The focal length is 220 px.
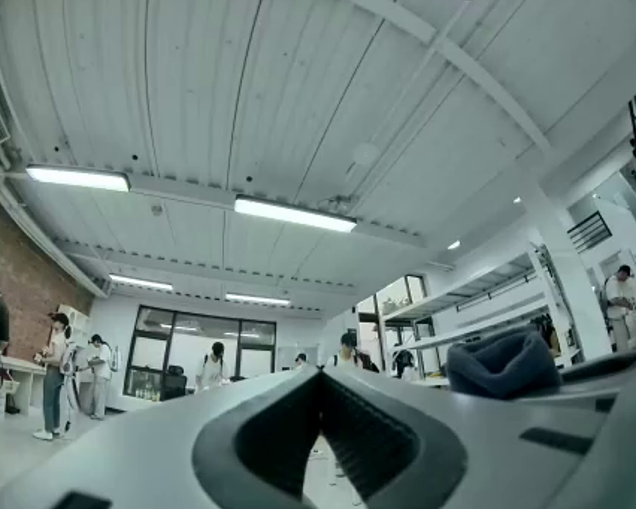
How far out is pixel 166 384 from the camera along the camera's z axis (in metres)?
3.63

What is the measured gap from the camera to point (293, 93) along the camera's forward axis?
144.8 centimetres

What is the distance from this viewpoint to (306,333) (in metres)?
5.30

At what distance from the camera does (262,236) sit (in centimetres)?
303.4

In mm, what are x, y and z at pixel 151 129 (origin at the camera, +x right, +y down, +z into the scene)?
(-1445, -1093, 1540)

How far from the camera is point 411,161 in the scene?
200.9cm

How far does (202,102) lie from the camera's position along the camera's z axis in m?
1.43

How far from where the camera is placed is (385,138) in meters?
1.79

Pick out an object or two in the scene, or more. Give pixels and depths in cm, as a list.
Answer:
- cloth [503, 360]: 10.5 cm

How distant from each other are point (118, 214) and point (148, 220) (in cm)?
44.6

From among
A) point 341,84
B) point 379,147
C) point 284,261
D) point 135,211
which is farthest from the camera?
point 284,261

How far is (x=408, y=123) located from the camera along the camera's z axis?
5.438 feet

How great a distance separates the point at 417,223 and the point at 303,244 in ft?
5.24

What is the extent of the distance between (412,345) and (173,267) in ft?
12.59

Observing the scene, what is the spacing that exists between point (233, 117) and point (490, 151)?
7.936 ft

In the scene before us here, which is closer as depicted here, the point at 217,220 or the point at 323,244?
the point at 217,220

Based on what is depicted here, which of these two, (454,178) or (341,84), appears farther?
(454,178)

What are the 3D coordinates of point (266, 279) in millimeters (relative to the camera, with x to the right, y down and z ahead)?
(-960, 475, 4121)
